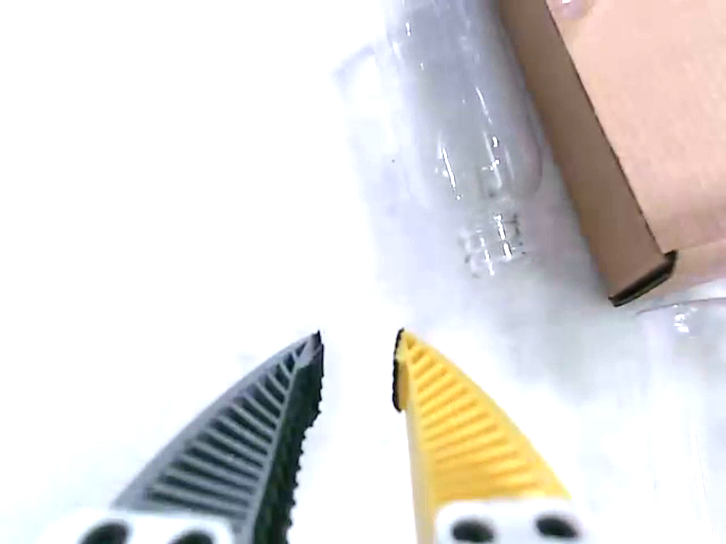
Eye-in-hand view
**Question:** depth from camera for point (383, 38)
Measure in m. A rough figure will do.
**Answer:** 0.22 metres

